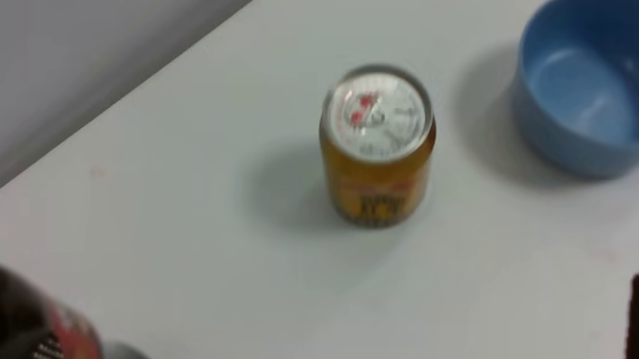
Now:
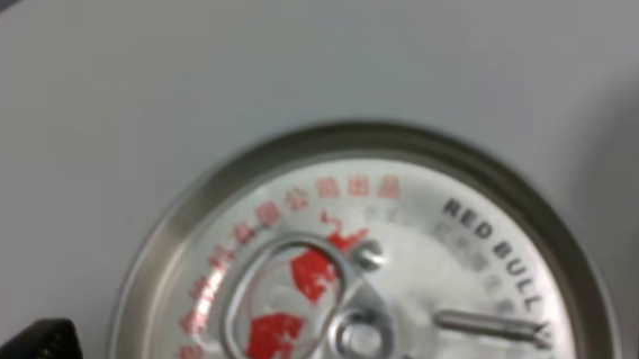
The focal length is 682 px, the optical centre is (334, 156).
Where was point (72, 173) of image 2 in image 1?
[256, 97]
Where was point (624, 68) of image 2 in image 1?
[489, 43]
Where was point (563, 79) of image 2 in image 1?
[462, 49]
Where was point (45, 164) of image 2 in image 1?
[244, 94]
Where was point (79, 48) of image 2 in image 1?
[249, 44]
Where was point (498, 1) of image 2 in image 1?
[435, 15]
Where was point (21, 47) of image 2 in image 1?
[224, 45]
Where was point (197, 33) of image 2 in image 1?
[300, 35]
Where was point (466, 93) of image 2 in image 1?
[420, 57]
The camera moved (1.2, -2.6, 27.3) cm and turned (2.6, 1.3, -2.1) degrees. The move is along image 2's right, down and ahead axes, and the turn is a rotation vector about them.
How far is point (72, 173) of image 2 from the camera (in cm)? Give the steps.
In image 1: (256, 97)
Lens distortion: small
Corrected for the turn = (256, 97) rotated by (-2.6, -1.3, 2.1) degrees = (242, 125)
Parallax in x = 242 - 72 = 170 px
Pixels from centre = 242 - 334 = -92 px
Depth = (focal length · move right - pixels from centre · move ahead) / parallax = (682 · 1.2 - (-92) · 27.3) / 170 = (818.4 - (-2511.6)) / 170 = 3330 / 170 = 19.6 cm
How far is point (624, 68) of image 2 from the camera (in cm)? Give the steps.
In image 1: (489, 43)
Lens distortion: small
Corrected for the turn = (489, 43) rotated by (-2.6, -1.3, 2.1) degrees = (475, 80)
Parallax in x = 475 - 624 = -149 px
Pixels from centre = 475 - 334 = 141 px
Depth = (focal length · move right - pixels from centre · move ahead) / parallax = (682 · 1.2 - 141 · 27.3) / (-149) = (818.4 - 3849.3) / (-149) = -3030.9 / (-149) = 20.3 cm
